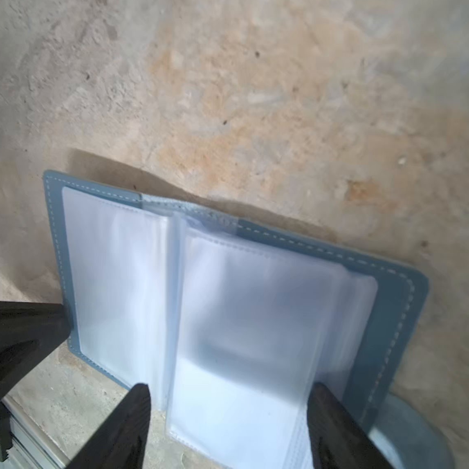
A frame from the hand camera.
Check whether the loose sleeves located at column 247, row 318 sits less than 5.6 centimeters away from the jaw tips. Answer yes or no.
Yes

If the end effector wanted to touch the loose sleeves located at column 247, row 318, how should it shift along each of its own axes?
1.0 centimeters right / 2.1 centimeters up / 1.5 centimeters forward

